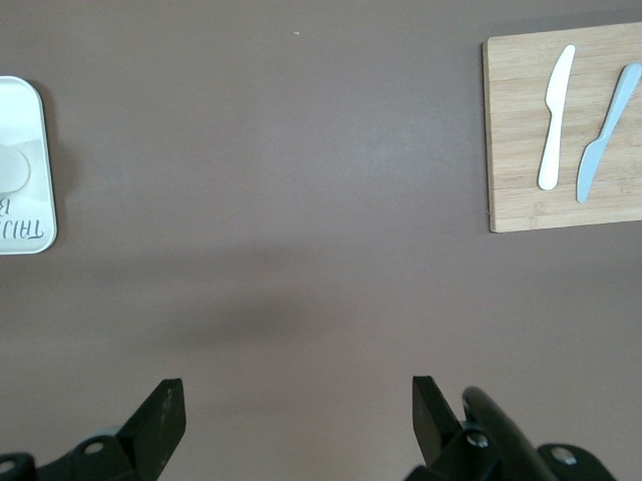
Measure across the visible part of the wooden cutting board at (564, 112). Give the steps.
Real span ≈ 23.7 cm
Opposite edges: (562, 31), (569, 225)
Span in pixels = √((569 - 562)² + (225 - 31)²) = 194 px
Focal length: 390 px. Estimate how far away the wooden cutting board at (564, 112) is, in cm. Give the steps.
Depth = focal length × real span / span in pixels = 390 × 23.7 / 194 = 47.6 cm
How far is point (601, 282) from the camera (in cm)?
51.7
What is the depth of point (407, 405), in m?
0.537
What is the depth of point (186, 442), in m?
0.543
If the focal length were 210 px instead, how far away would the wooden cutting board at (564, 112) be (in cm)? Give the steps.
Depth = focal length × real span / span in pixels = 210 × 23.7 / 194 = 25.7 cm
